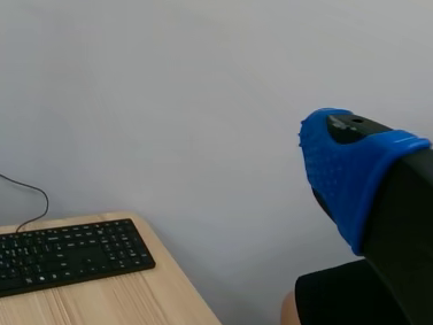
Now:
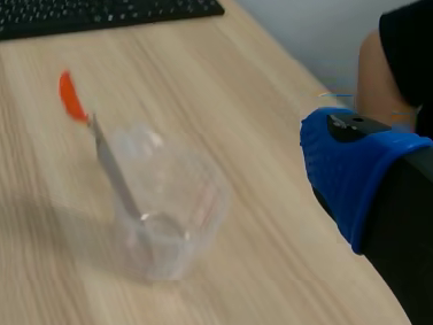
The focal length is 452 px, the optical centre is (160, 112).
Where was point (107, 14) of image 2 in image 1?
[39, 274]
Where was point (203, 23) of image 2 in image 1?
[134, 280]
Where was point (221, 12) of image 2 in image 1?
[152, 265]
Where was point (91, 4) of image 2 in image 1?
[25, 261]
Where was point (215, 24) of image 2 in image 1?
[145, 281]
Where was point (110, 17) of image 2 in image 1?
[42, 278]
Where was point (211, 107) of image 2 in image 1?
out of view
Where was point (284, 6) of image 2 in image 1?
[214, 249]
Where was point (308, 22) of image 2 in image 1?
[237, 265]
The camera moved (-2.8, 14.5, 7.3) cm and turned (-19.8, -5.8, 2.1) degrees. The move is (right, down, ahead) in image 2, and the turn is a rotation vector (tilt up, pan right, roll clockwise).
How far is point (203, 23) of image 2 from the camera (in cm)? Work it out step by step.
Match in image 1: (134, 280)
Lens distortion: small
With the camera's turn undone = (134, 280) rotated by (19.8, 5.8, -2.1) degrees = (183, 117)
Parallax in y = 117 − 23 = 94 px
Pixels from centre = 117 − 112 = 5 px
Depth = (focal length × move down − pixels from centre × move ahead) / parallax = (452 × 14.5 − 5 × 7.3) / 94 = (6554 − 36.5) / 94 = 6517.5 / 94 = 69.3 cm
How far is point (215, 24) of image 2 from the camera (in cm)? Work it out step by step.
Match in image 1: (145, 281)
Lens distortion: small
With the camera's turn undone = (145, 281) rotated by (19.8, 5.8, -2.1) degrees = (194, 117)
Parallax in y = 117 − 24 = 93 px
Pixels from centre = 117 − 112 = 5 px
Depth = (focal length × move down − pixels from centre × move ahead) / parallax = (452 × 14.5 − 5 × 7.3) / 93 = (6554 − 36.5) / 93 = 6517.5 / 93 = 70.1 cm
